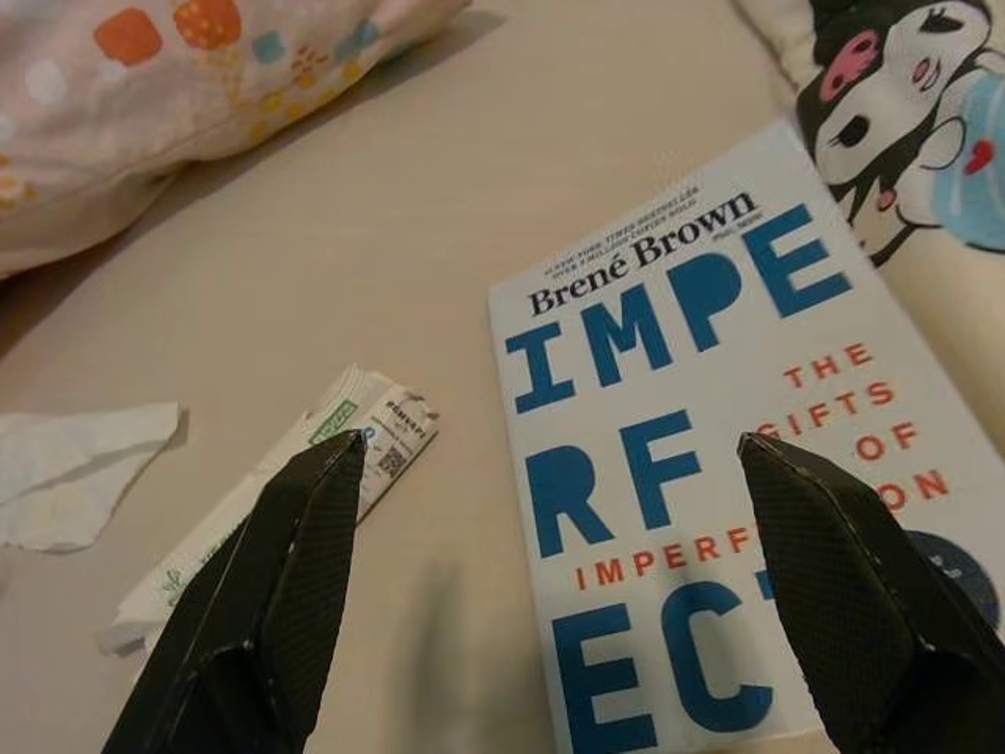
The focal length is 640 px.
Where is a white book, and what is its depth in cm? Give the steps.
Pixel: (713, 457)
Edge pixels: (515, 474), (963, 403)
Size in the image = sqrt((963 - 515)^2 + (474 - 403)^2) = 454 px
Real size: about 14.2 cm
Depth = focal length * real size / size in the image = 640 * 14.2 / 454 = 20.0 cm
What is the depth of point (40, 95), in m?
0.31
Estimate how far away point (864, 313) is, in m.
0.21
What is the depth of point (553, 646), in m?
0.20
